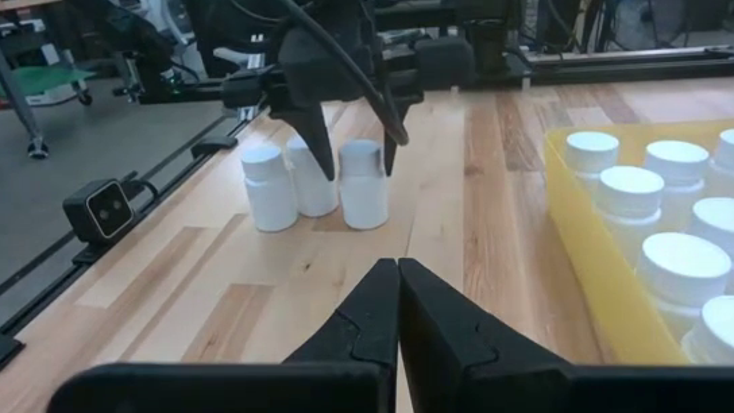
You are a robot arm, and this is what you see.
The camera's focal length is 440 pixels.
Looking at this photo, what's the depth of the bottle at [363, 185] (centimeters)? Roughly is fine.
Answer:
Roughly 36 cm
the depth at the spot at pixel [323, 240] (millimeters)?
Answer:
Roughly 379 mm
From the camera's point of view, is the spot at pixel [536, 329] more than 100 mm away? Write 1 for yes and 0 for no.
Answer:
1
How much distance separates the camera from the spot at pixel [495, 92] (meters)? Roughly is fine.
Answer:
Roughly 0.68 m
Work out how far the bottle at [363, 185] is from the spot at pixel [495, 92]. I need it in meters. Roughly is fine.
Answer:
Roughly 0.40 m
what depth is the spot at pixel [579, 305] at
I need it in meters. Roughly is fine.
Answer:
Roughly 0.29 m
